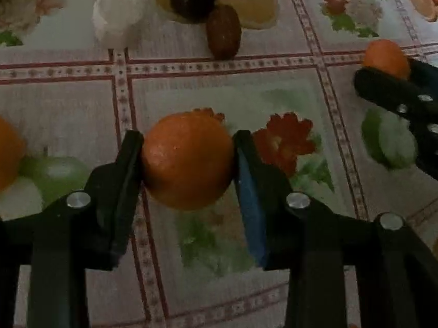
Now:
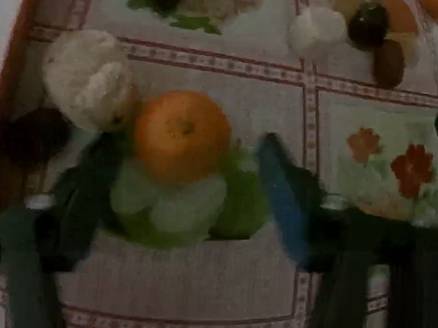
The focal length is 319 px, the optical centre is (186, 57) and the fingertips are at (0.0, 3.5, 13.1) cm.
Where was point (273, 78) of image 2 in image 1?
[77, 76]
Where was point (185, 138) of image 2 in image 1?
out of view
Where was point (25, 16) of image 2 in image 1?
out of view
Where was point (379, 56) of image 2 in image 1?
[211, 26]
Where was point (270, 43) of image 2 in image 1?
[74, 41]
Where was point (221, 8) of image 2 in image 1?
[24, 18]
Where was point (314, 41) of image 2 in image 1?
[105, 30]
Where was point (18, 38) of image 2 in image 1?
out of view
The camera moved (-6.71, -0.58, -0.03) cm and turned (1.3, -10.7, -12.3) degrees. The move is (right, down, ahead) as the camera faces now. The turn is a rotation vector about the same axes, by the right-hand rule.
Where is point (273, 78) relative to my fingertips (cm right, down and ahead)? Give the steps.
In image 1: (77, 76)
Lens distortion: small
Corrected for the turn = (77, 76) rotated by (-1.3, 10.7, 12.3) degrees = (138, 66)
Parallax in x = 138 − 273 = -135 px
Pixels from centre = 138 − 186 = -48 px
Depth = (focal length × move right − pixels from centre × move ahead) / parallax = (319 × (-6.71) − (-48) × (-0.03)) / (-135) = (-2140.49 − 1.44) / (-135) = -2141.93 / (-135) = 15.9 cm
Right of the camera = (x − centre x) × depth / focal length = (273 − 186) × 15.9 / 319 = 4.3 cm
Down from the camera = (y − centre y) × depth / focal length = (78 − 57) × 15.9 / 319 = 1.0 cm
From the fingertips = (right, down, depth) − fingertips = (4.3, 1.0, 15.9) − (0.0, 3.5, 13.1) = (4.3, -2.5, 2.8) cm
Would closing now pinch that exact spot? no
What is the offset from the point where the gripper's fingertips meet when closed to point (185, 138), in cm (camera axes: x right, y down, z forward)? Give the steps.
In image 1: out of view, so can't triangulate
Depth by eye ≈ 10.2 cm
Right of the camera = (x − centre x) × depth / focal length = (185 − 186) × 10.2 / 319 = 0.0 cm
Down from the camera = (y − centre y) × depth / focal length = (138 − 57) × 10.2 / 319 = 2.6 cm
From the fingertips = (right, down, depth) − fingertips = (0.0, 2.6, 10.2) − (0.0, 3.5, 13.1) = (0.0, -0.9, -2.9) cm
Would closing now pinch that exact spot? maybe
